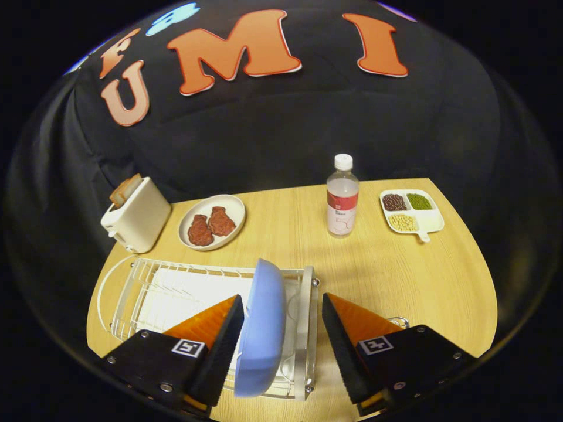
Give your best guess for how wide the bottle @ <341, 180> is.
Around 5.0 centimetres, I'd say.

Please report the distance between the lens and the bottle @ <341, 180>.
About 28.4 centimetres from the camera.

